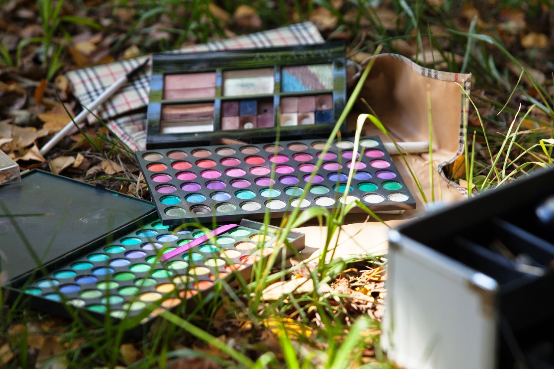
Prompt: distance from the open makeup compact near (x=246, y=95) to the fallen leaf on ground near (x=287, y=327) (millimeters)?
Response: Roughly 298 mm in a straight line.

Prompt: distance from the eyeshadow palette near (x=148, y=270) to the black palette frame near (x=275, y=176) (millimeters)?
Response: Roughly 161 mm in a straight line.

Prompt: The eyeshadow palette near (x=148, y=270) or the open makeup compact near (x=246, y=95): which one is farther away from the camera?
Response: The open makeup compact is the farther one.

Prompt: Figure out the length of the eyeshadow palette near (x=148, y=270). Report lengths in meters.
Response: Roughly 0.221 m.

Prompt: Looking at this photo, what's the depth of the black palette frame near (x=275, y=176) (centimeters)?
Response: Roughly 78.5 cm.

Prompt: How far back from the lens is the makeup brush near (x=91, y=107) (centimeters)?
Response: Around 90.6 cm.

